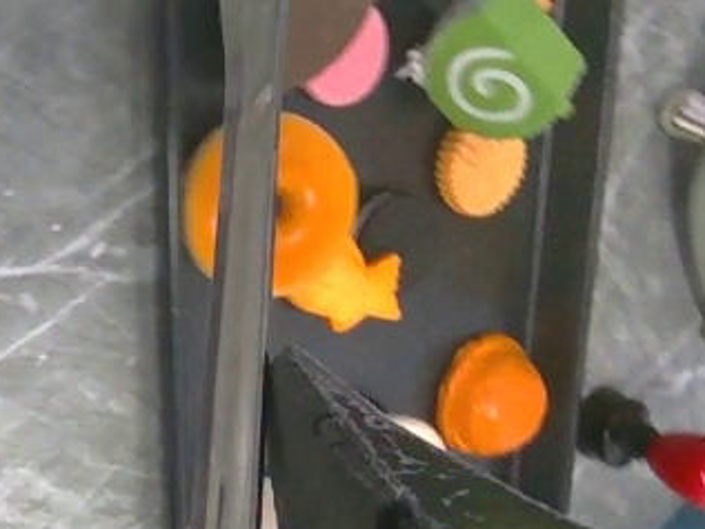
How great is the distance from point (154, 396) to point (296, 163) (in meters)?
0.112

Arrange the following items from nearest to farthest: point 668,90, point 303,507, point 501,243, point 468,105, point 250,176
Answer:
point 303,507
point 250,176
point 468,105
point 501,243
point 668,90

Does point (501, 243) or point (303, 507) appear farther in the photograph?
point (501, 243)

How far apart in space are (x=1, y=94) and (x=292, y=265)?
124mm

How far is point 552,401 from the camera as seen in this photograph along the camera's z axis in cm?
53.0

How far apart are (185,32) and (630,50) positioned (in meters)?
0.263

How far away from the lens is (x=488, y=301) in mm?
499

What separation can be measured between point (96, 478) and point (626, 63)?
33.4cm

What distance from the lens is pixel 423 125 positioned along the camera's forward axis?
1.444 ft

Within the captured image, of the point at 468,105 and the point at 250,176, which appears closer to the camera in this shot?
the point at 250,176

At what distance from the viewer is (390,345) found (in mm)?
463

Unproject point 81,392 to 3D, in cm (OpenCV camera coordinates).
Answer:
(-10.4, 5.0, 36.0)

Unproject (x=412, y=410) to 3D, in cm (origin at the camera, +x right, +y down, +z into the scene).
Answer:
(2.6, 7.0, 48.6)

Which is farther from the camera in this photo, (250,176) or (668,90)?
(668,90)

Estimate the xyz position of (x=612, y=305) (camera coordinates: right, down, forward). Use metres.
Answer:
(0.136, 0.022, 0.568)

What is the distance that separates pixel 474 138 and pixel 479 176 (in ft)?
0.060

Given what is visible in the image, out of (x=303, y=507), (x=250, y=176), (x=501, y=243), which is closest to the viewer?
(x=303, y=507)

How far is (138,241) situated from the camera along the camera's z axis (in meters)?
0.360

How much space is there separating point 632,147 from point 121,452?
316 millimetres

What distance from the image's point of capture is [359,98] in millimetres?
405

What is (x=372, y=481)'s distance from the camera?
92 mm

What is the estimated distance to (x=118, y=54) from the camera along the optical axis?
1.098 feet

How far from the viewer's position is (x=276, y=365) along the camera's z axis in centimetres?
13.6
